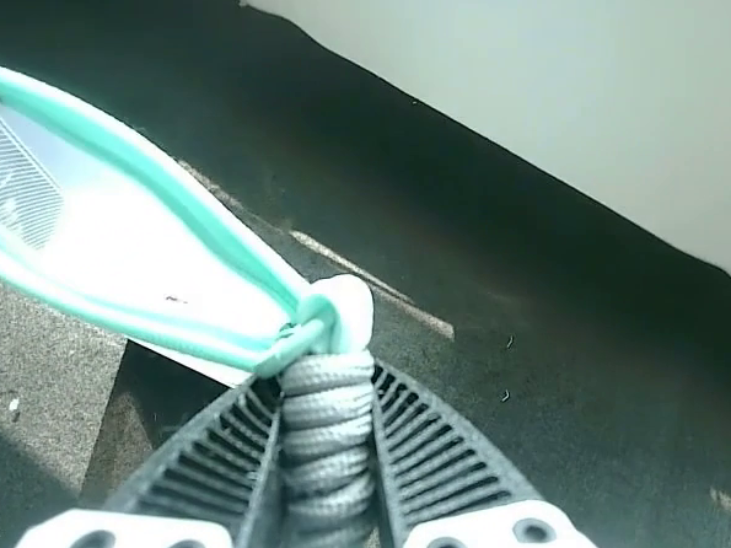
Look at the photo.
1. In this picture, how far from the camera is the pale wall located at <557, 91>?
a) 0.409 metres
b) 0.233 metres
a
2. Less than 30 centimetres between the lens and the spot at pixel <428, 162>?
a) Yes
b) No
b
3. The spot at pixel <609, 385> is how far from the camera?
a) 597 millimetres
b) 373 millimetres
b
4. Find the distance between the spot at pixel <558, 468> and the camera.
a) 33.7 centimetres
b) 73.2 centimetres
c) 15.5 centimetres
a
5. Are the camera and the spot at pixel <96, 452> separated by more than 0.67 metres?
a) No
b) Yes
a
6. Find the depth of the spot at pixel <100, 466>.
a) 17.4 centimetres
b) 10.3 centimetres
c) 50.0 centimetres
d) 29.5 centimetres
d
